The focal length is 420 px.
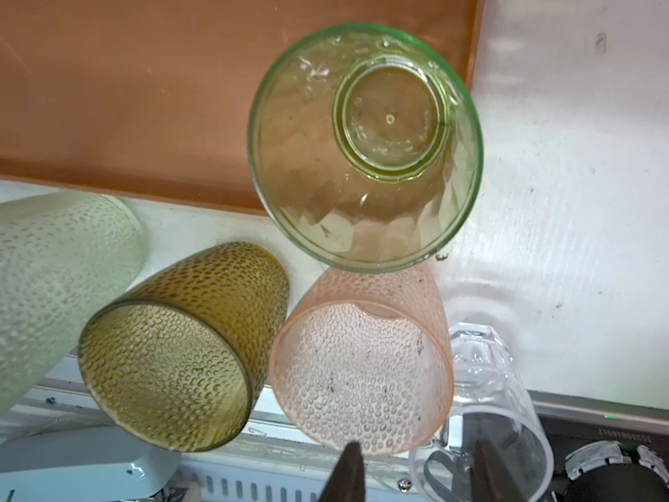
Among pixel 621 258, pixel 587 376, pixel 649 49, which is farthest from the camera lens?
pixel 587 376

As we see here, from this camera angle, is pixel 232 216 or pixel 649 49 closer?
pixel 649 49

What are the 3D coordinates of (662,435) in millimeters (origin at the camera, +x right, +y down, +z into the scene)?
(204, 109, 232)

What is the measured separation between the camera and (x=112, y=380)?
0.21 m

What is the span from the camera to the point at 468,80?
17.0 centimetres

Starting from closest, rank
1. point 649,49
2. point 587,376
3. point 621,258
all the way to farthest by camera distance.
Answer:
point 649,49
point 621,258
point 587,376

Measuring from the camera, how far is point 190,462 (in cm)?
32.4

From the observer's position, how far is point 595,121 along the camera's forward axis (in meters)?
0.17

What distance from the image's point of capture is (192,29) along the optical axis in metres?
0.20

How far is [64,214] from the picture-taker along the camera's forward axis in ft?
0.73

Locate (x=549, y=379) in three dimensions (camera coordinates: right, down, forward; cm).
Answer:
(12.9, 7.3, 23.5)

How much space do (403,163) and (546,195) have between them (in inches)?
2.91

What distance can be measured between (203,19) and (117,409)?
167 mm

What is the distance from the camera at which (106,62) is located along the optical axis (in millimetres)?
220

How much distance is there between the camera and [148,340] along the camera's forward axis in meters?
0.23

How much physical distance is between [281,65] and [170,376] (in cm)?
16.6

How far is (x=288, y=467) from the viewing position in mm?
307

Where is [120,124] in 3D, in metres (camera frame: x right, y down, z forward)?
(-0.105, -0.061, 0.231)

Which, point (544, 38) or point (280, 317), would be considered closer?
point (544, 38)

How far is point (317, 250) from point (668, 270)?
0.19 metres

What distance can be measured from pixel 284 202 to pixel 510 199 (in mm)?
116

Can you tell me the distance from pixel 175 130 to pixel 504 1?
6.62 inches

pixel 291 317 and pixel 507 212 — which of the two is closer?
pixel 291 317
